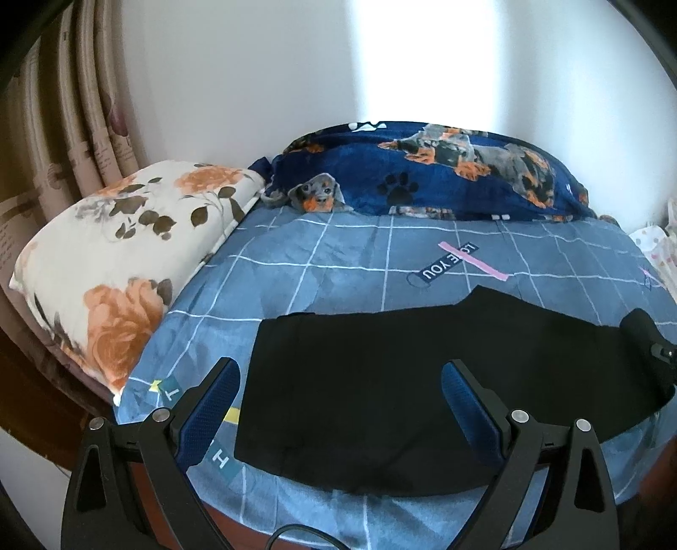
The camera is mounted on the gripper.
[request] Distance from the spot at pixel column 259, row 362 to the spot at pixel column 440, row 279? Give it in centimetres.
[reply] Around 26.9 cm, point to point.
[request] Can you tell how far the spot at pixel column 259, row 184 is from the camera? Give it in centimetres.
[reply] Maybe 59.7 cm.
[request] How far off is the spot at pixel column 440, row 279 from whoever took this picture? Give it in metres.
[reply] That's 0.358 m.
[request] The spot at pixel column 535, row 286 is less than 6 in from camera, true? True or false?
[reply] False
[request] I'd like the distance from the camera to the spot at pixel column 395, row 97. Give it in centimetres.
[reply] Somewhere near 49.4 cm.
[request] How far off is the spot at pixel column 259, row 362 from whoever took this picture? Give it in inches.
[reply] The spot at pixel column 259, row 362 sits about 9.3 in away.
